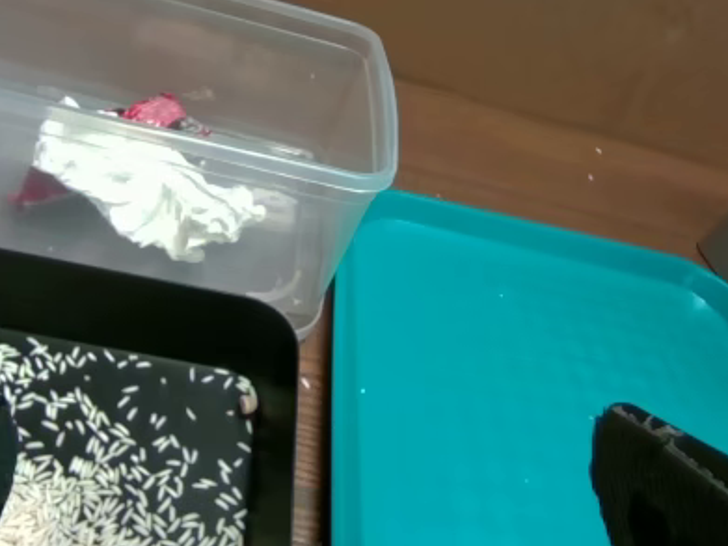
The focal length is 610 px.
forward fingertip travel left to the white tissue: 17 cm.
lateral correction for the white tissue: 6 cm to the left.
